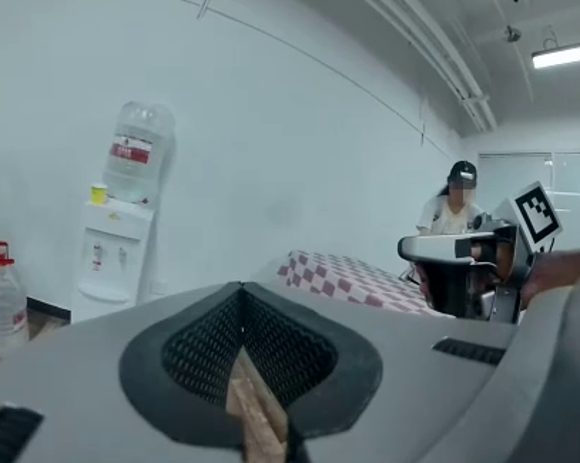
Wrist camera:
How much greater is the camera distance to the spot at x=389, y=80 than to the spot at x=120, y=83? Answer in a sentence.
The additional distance from the camera to the spot at x=389, y=80, beyond the spot at x=120, y=83, is 1.07 metres.
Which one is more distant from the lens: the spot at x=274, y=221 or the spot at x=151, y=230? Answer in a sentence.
When the spot at x=274, y=221 and the spot at x=151, y=230 are compared by camera distance, the farther is the spot at x=274, y=221.
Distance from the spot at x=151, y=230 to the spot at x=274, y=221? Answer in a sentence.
The segment joining the spot at x=274, y=221 and the spot at x=151, y=230 has a length of 0.76 metres.
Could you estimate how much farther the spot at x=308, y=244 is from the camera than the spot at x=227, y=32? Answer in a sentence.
The front-to-back separation from the spot at x=227, y=32 back to the spot at x=308, y=244 is 0.67 metres.
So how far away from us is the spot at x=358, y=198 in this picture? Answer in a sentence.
The spot at x=358, y=198 has a depth from the camera of 1.78 metres.
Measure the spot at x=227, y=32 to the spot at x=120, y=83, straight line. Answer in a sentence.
The distance from the spot at x=227, y=32 to the spot at x=120, y=83 is 0.75 metres.
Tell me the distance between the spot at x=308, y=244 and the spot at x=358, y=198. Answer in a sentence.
distance from the spot at x=308, y=244 to the spot at x=358, y=198 is roughly 0.58 metres
